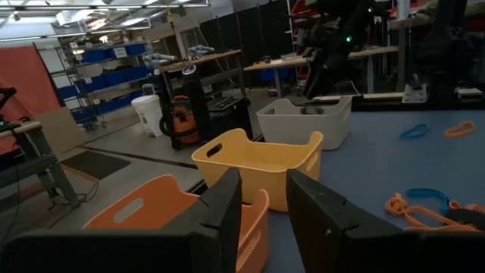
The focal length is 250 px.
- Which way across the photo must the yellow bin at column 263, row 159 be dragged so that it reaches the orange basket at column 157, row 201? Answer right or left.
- Left.
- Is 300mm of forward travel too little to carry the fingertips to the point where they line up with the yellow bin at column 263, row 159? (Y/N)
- Y.
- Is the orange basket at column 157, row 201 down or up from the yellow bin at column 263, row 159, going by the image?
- Down.
